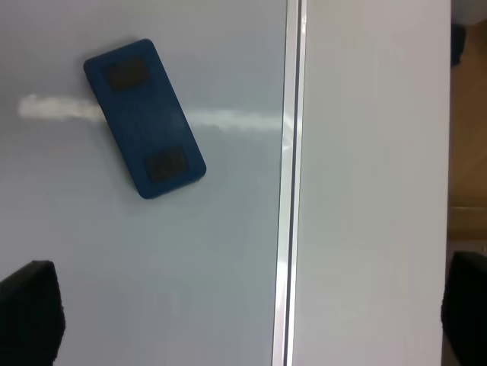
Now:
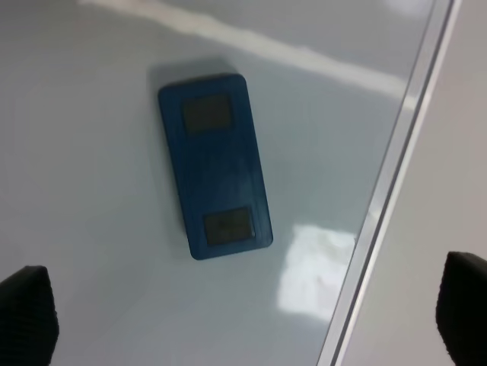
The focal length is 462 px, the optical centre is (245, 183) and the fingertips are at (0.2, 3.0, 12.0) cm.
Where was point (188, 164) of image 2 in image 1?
[121, 118]
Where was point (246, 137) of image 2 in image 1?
[164, 87]
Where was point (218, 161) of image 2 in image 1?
[145, 111]
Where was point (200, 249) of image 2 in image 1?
[147, 188]
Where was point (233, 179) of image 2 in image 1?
[161, 124]
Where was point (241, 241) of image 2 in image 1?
[180, 174]
